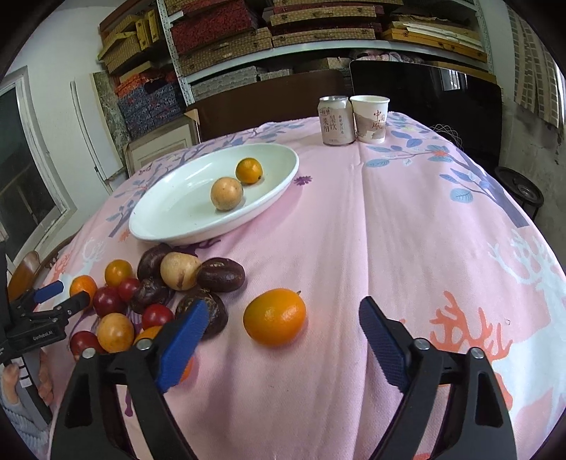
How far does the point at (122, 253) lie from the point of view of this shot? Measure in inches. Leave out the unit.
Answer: 10.2
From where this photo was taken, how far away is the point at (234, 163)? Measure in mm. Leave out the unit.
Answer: 365
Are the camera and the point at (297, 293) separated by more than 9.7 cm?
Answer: Yes
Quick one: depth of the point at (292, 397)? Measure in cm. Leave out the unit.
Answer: 10.6
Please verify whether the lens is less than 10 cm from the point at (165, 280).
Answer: No
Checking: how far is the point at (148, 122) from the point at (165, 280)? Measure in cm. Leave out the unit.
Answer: 155.7
